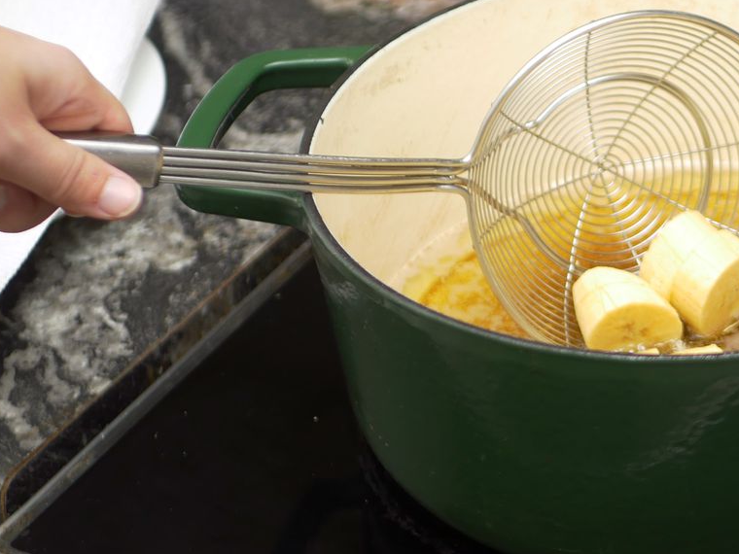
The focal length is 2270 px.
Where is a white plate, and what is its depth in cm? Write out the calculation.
Position in the image: (145, 87)
Opposite edges: (142, 132), (149, 39)
Size in pixels = √((149 - 142)² + (132 - 39)²) = 93 px
True size ≈ 3.9 cm
Depth = focal length · true size / size in pixels = 2270 · 3.9 / 93 = 95.2 cm
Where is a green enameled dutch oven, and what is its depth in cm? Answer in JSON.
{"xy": [714, 414], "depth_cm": 67.8}
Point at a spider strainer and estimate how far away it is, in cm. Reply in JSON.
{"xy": [578, 157], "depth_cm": 87.6}
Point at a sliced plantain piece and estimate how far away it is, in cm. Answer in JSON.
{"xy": [703, 272], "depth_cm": 78.5}
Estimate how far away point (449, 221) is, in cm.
89.4
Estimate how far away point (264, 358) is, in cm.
82.3
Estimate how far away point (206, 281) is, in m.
0.840
